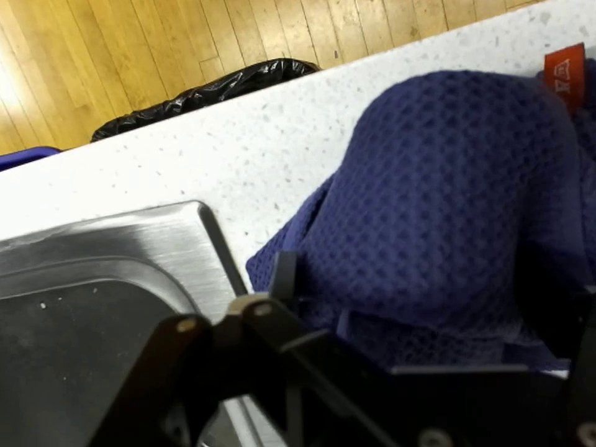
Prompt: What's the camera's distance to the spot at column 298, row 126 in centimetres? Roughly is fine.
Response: 20 cm

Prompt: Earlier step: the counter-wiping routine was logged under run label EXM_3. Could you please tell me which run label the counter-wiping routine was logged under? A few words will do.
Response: Run label EXM_3

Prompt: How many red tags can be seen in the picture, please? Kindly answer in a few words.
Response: One red tag

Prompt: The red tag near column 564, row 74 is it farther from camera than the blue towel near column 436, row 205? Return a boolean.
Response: True

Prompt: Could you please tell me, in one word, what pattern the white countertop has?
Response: Speckled

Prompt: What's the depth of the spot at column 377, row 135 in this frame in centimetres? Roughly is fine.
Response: 14 cm

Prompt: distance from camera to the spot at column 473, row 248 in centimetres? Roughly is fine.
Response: 12 cm

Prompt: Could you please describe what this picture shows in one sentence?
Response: A robot gripper is positioned over a speckled white countertop where a crumpled dark blue cloth lies beside a metal sink, with a wooden floor and a black plastic bag visible beyond the counter.

